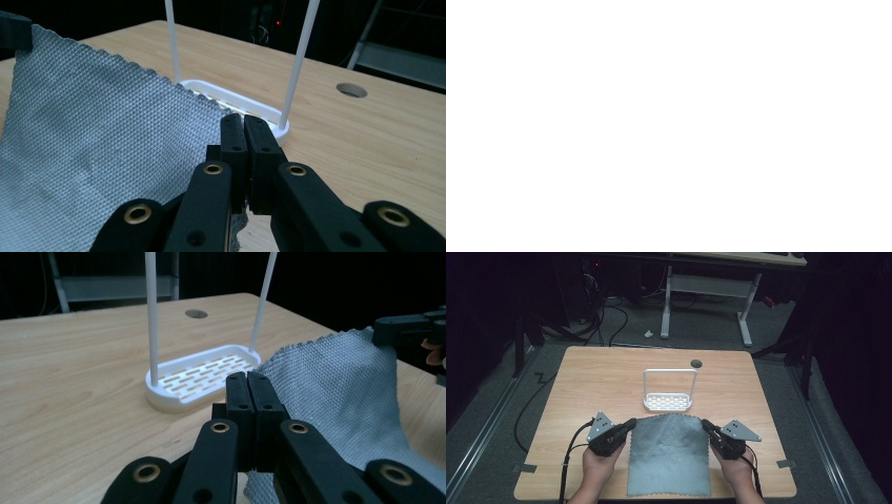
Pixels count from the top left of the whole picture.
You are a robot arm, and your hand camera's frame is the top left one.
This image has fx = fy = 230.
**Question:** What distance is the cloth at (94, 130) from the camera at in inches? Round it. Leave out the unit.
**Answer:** 6

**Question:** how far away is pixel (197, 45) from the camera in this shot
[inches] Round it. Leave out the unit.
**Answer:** 20

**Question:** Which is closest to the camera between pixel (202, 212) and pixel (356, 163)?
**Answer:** pixel (202, 212)

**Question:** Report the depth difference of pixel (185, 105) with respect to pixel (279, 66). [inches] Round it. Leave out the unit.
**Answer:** -12

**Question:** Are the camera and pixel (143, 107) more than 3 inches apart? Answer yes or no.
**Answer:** yes

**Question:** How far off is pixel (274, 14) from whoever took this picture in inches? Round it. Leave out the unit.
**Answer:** 74

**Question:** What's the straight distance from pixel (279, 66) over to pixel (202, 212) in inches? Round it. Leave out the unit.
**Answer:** 17

